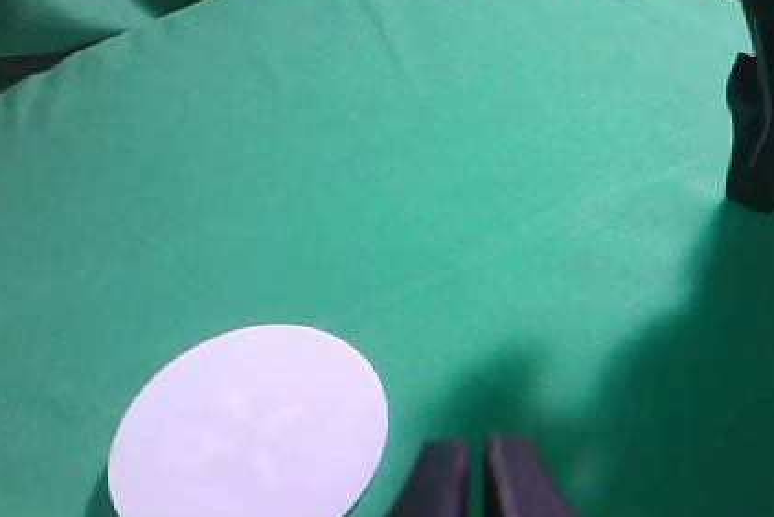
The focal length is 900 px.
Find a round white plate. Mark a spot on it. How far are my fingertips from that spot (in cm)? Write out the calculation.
Where the fingertips would meet: pixel (480, 507), depth: about 12.0 cm
Round white plate: pixel (247, 444), depth: about 38.3 cm
Ahead = object depth - fingertip depth = 38.3 - 12.0 = 26.3 cm
Right of the fingertips: about -9.4 cm
Down from the fingertips: about 4.2 cm
Distance = sqrt(ahead^2 + right^2 + down^2) = sqrt(26.3^2 + (-9.4)^2 + 4.2^2) = 28.2 cm
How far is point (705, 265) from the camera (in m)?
0.395
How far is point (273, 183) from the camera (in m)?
0.510
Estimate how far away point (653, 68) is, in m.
0.490
